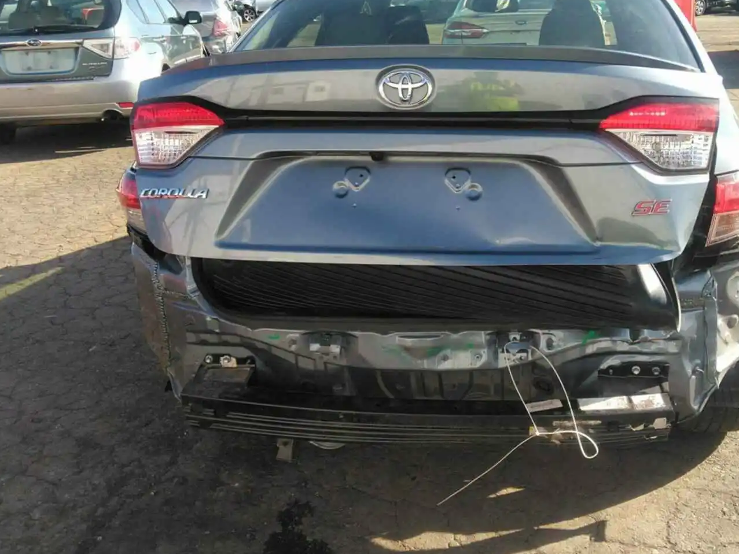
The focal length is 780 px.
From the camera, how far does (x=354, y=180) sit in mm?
2288

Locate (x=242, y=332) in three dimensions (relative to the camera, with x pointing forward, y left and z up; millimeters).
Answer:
(2442, 382, -167)

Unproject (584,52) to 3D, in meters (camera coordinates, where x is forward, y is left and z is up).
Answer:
(2.20, -0.62, 0.65)

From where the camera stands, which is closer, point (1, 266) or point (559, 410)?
point (559, 410)

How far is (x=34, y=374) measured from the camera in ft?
12.8

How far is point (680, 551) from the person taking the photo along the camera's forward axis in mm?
2476

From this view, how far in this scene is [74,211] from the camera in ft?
21.4

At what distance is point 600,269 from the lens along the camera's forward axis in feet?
7.40

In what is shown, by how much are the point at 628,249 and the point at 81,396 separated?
8.53ft

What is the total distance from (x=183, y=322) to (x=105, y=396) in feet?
4.36

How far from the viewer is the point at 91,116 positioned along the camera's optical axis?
26.5 feet

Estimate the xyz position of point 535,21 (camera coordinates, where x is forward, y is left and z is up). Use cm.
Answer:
(312, -68, 104)

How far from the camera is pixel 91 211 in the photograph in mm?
6492

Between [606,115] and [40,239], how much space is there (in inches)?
190

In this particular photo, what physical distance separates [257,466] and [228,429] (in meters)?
0.61

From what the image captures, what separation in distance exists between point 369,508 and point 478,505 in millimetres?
391

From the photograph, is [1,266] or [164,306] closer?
[164,306]

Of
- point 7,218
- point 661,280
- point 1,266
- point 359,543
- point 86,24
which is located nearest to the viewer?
point 661,280

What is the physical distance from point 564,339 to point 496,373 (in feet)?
0.73

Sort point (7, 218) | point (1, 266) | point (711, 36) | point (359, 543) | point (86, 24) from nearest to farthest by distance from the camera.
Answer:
point (359, 543), point (1, 266), point (7, 218), point (86, 24), point (711, 36)

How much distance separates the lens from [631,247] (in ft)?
7.04

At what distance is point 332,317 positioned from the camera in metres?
2.35

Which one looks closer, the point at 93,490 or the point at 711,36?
the point at 93,490
